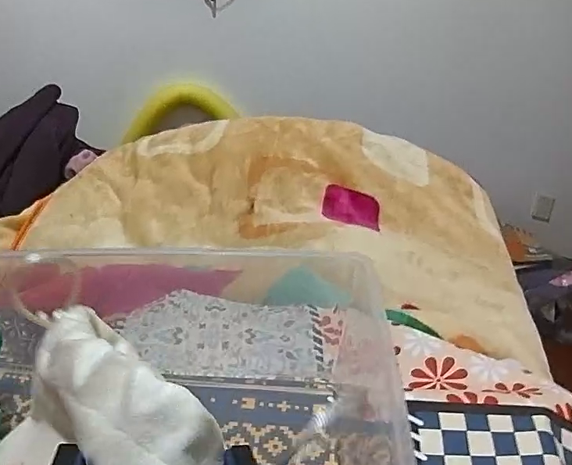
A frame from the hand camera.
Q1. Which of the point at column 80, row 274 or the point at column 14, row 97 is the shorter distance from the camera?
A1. the point at column 80, row 274

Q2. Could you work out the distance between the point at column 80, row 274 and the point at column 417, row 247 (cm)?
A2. 50 cm

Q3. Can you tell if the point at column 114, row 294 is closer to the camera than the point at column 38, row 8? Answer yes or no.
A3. yes

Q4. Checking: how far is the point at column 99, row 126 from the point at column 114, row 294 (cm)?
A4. 145 cm

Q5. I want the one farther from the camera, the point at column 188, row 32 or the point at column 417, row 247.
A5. the point at column 188, row 32

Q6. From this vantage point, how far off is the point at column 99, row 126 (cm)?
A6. 152 cm

